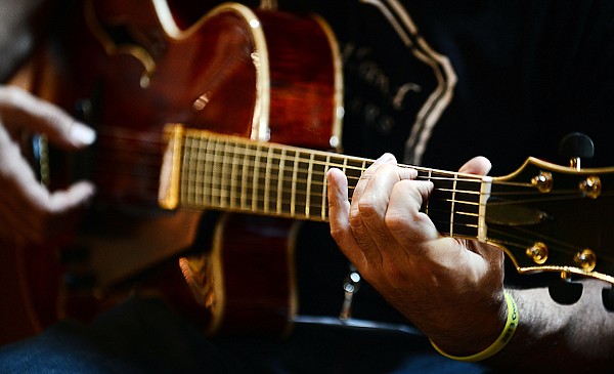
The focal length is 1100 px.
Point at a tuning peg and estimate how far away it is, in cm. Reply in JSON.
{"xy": [576, 149], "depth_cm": 108.3}
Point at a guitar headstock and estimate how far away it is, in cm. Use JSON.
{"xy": [555, 218], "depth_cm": 108.7}
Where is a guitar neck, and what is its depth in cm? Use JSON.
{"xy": [293, 181], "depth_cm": 129.0}
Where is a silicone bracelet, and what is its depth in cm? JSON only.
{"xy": [498, 340], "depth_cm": 120.3}
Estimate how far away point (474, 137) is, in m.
1.32
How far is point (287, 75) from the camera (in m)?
1.48
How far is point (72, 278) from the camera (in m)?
1.70
